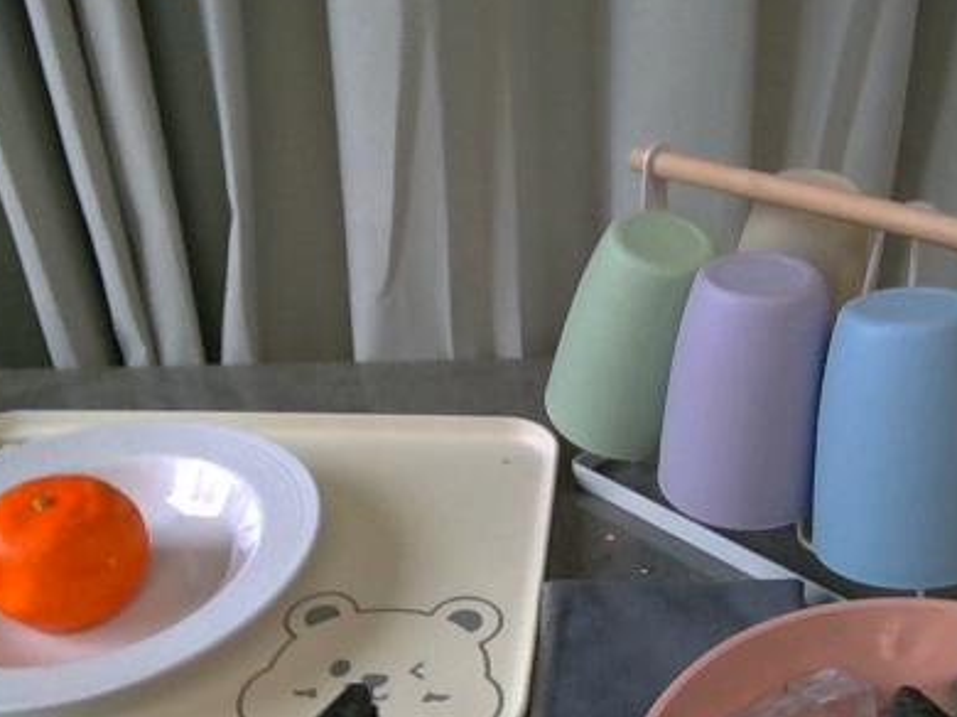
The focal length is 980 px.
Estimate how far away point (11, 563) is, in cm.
42.4
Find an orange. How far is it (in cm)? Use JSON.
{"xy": [65, 538], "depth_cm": 43.1}
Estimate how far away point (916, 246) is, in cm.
45.5
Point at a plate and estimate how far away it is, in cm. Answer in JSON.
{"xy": [226, 502], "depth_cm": 52.4}
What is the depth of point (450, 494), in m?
0.55
